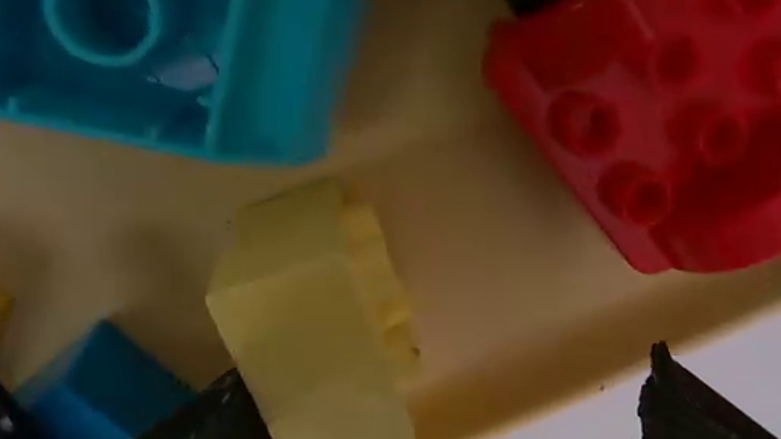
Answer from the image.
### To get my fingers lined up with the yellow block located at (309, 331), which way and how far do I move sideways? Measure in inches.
About 0.8 in left, I think.

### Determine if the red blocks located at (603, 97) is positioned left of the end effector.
No

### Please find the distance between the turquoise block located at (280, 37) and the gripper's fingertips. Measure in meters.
About 0.060 m.

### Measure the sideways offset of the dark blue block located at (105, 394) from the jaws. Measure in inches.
It's 2.3 in left.

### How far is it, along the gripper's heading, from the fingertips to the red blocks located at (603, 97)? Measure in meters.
Around 0.015 m forward.

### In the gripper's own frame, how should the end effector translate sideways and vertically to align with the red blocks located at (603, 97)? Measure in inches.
The gripper should go 0.9 in right and 1.7 in up.

